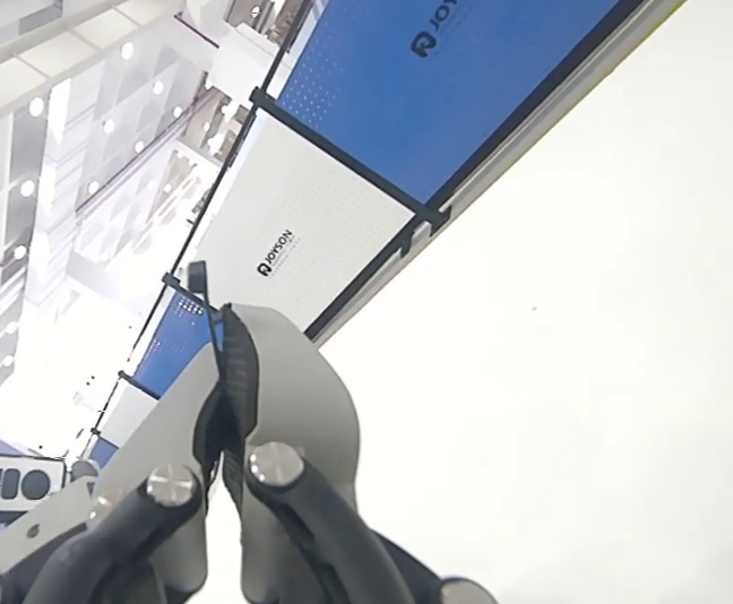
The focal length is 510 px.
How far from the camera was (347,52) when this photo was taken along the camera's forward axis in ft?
6.401

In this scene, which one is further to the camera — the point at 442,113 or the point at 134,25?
the point at 134,25

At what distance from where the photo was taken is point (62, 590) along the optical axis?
2.30 inches

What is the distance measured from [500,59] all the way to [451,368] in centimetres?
181.9

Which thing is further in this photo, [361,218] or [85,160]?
[85,160]

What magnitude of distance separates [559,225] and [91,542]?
345 millimetres

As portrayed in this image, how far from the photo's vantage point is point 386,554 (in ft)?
0.237

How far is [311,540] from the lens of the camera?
0.073 meters

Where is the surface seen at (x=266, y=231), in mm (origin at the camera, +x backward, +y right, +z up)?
(-2377, -496, 325)

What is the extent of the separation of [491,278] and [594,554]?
223mm

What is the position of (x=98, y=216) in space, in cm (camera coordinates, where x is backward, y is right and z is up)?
(-529.6, -304.9, 96.9)

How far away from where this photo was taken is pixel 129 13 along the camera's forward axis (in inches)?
176.78

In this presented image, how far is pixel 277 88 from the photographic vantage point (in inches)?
80.59

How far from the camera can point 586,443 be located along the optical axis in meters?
0.230

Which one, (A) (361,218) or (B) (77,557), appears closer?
(B) (77,557)

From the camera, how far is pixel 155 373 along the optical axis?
9.504 ft

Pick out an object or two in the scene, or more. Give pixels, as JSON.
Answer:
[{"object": "zip tie", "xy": [200, 279]}]

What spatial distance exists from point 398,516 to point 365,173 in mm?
1990
